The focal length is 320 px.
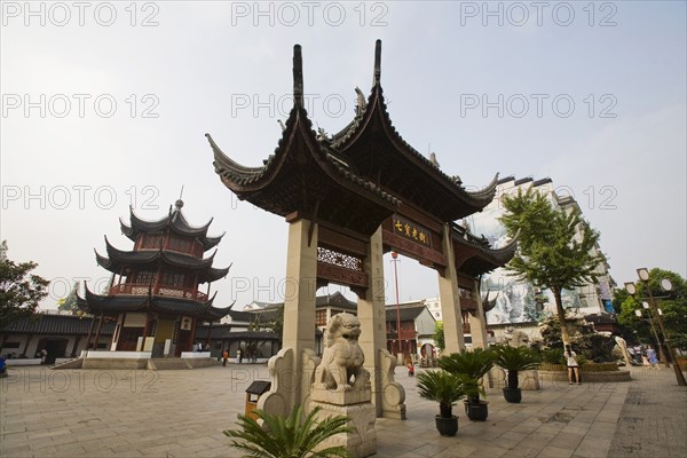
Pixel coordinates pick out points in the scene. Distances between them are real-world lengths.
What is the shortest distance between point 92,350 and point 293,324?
26.7m

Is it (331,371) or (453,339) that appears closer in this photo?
(331,371)

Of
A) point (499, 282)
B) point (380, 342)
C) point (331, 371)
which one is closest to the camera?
point (331, 371)

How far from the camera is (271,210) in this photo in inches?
314

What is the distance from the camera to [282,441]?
11.5 ft

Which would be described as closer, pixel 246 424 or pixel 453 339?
pixel 246 424

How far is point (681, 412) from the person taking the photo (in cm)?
804

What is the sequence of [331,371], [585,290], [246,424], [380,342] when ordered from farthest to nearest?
[585,290] > [380,342] > [331,371] > [246,424]

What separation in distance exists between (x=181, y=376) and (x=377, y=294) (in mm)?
18217

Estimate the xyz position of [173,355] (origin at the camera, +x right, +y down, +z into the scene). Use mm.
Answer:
(-15281, 11370, 28672)

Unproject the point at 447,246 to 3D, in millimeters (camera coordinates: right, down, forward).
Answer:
(4121, 706, 12688)

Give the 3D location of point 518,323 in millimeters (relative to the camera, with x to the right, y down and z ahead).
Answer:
(24389, 13194, 44562)

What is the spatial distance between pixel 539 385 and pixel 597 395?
8.74 feet

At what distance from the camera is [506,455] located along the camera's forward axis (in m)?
5.29

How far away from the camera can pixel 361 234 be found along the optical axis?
29.5 ft

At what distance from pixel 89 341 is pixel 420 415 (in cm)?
3446

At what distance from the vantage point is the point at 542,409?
29.1 feet

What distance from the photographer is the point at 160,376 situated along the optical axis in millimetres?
20656

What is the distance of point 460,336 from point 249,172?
9.33 metres

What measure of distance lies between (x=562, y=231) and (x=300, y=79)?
1892 centimetres

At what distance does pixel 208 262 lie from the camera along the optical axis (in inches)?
1272

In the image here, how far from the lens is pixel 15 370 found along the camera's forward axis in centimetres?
2273

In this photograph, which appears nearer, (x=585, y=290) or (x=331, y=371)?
(x=331, y=371)
